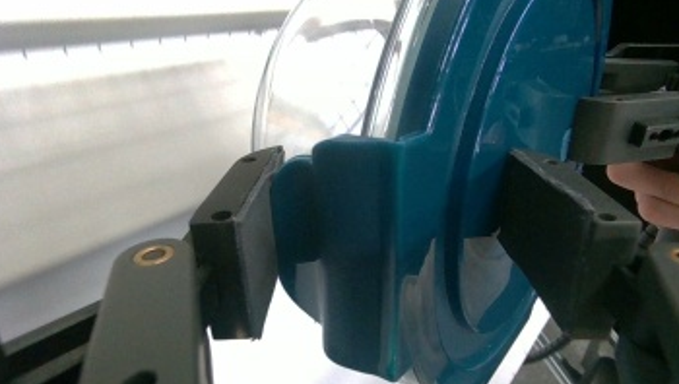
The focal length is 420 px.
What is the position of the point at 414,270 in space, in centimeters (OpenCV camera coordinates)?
(1.7, 1.7, 9.2)

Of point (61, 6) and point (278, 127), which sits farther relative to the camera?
point (61, 6)

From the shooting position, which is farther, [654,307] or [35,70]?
[35,70]

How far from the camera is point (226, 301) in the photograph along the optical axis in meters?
0.081

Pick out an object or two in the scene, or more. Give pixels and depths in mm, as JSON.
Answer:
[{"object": "container", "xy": [499, 103], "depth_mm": 98}]

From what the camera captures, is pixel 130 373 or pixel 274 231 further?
pixel 274 231

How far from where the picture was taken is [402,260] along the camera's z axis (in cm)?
8.8

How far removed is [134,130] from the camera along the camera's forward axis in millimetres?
336

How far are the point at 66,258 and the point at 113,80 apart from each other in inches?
6.04

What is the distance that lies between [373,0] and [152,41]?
32.9 cm

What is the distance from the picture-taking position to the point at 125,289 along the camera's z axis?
0.067 meters

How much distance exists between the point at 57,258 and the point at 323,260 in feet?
0.793

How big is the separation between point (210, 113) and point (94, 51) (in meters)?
0.101

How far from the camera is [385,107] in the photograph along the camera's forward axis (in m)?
0.089

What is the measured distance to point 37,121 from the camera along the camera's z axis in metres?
0.304

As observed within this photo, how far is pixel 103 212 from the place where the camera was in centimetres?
29.5

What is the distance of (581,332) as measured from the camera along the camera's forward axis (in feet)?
0.264

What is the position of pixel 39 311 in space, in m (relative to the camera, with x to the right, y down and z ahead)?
(-0.179, 0.071, 0.262)
